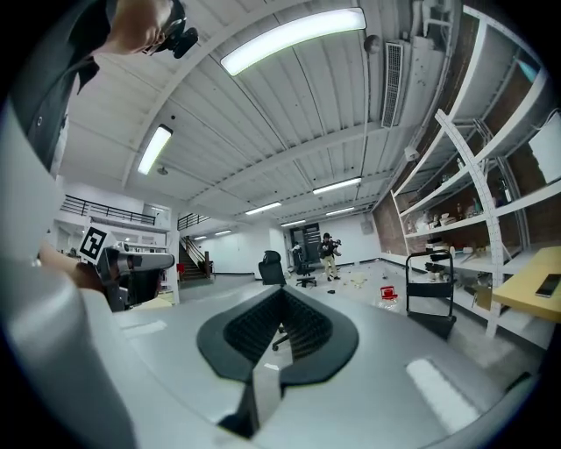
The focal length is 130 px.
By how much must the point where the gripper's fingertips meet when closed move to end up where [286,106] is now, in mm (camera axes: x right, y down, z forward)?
(30, -1583, 1326)

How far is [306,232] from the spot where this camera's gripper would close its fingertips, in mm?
5881

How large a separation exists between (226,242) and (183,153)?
15.156 ft

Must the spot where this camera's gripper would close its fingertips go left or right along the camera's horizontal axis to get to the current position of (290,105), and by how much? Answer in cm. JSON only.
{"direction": "right", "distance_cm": 8.8}

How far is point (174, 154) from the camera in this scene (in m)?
1.814

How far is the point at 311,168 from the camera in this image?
292.9cm

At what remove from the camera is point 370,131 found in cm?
164.8

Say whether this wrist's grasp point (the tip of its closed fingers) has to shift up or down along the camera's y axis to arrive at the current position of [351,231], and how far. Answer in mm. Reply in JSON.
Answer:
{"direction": "down", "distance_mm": 355}

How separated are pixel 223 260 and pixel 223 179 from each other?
432.6 centimetres

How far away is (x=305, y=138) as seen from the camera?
6.646ft

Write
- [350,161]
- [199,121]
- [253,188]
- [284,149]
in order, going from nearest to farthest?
[199,121]
[284,149]
[350,161]
[253,188]

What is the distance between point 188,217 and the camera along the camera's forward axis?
19.804 feet

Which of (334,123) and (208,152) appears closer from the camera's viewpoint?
(334,123)

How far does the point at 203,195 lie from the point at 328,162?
10.558 ft

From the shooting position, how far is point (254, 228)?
550.6 centimetres

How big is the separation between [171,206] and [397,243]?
705.6cm

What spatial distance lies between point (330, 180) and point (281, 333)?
11.870ft

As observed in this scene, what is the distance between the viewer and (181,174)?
7.751 feet

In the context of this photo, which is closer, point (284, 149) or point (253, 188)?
point (284, 149)

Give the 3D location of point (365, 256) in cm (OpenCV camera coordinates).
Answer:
(349.9, 151.3, 513.6)

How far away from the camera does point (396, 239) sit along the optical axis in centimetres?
365.1

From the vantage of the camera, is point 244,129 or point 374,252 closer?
point 244,129

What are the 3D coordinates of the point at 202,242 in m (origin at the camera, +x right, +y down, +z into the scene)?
(-4.317, 1.092, 6.249)

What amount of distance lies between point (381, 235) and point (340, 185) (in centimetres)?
372.5

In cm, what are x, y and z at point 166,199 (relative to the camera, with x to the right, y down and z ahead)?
(-325.6, -61.5, 293.9)

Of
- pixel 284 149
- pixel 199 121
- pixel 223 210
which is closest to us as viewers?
pixel 199 121

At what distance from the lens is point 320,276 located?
15.003 feet
